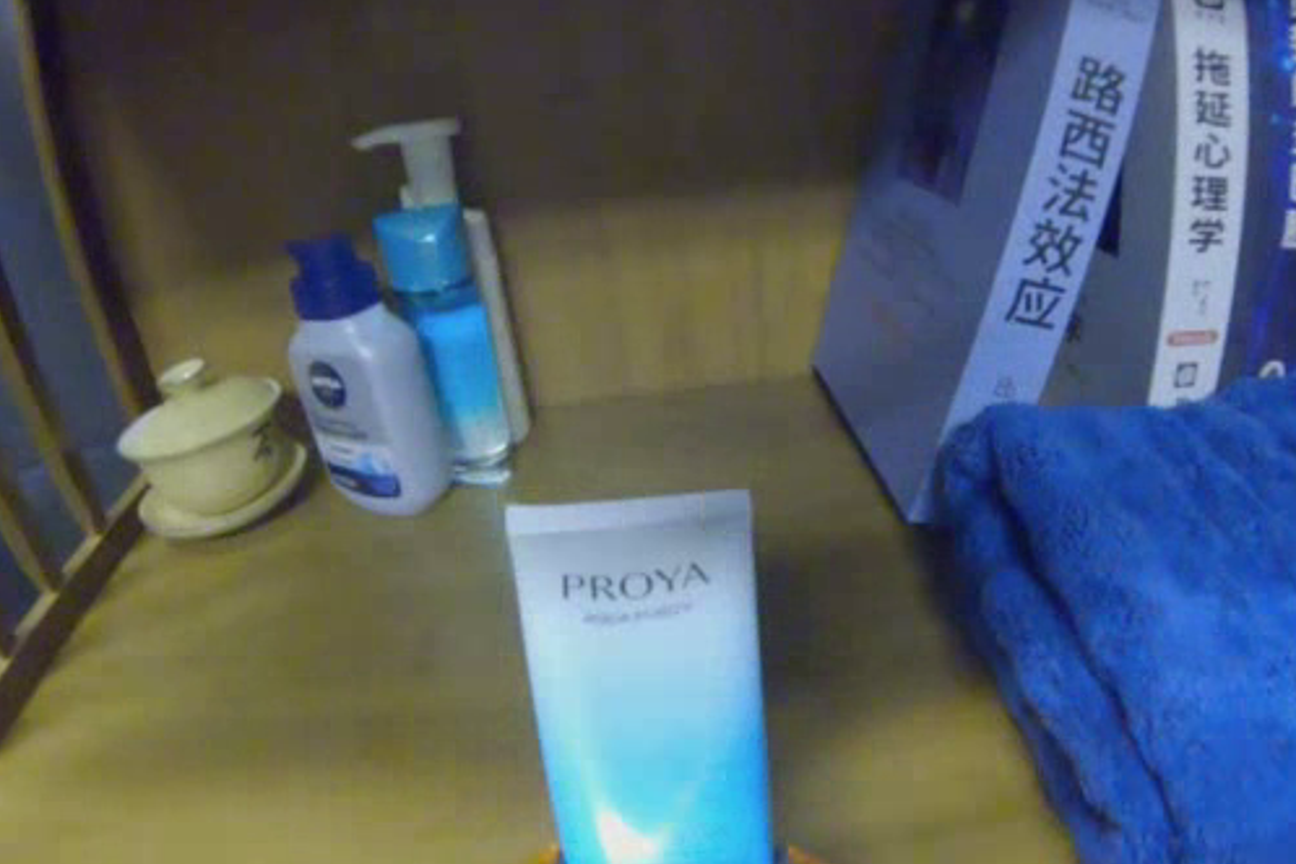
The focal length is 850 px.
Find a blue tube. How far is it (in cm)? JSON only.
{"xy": [644, 745], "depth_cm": 12.2}
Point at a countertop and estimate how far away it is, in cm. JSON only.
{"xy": [248, 745], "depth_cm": 25.0}
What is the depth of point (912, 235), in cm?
32.0
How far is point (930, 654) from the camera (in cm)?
26.1
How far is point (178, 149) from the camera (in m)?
0.326
